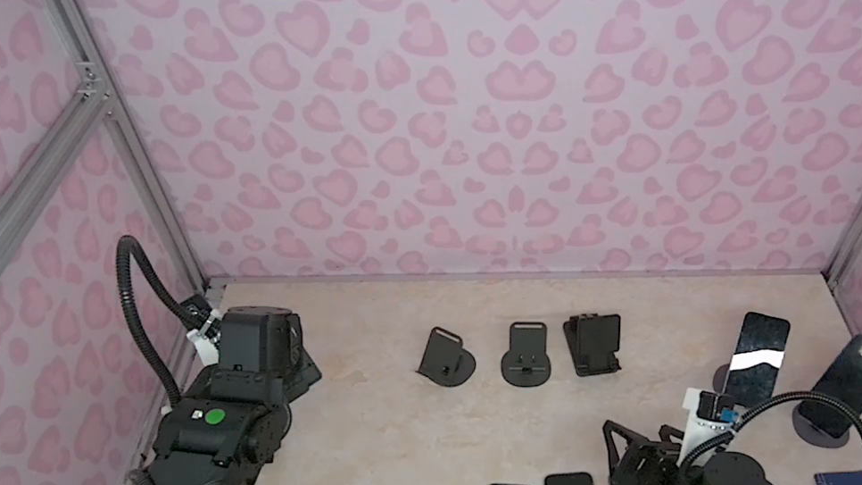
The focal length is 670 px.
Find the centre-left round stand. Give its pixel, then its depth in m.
(444, 359), 1.049 m
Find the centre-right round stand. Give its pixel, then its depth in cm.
(526, 363), 105.5 cm
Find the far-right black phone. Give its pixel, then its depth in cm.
(856, 377), 94.2 cm
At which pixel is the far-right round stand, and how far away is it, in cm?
(811, 432), 102.6 cm
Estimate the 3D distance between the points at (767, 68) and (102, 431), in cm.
111.2
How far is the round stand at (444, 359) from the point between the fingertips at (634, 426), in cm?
32.9
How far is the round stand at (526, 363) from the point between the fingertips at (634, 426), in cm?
24.8
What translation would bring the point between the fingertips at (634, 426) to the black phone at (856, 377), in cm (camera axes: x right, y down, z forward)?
33.4, -5.7, 8.9
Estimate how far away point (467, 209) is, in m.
1.150
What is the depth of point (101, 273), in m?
0.988
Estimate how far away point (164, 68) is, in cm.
94.7
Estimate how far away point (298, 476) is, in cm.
97.7
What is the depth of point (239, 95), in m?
0.985
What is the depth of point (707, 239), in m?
1.215
